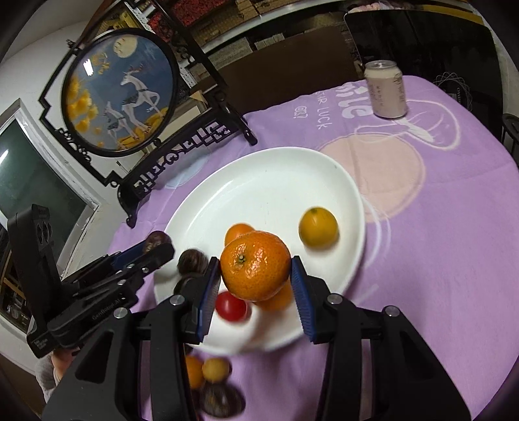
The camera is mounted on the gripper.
Please work out how wide the yellow fruit @ (x=318, y=225) is. Approximately 1.3 inches.
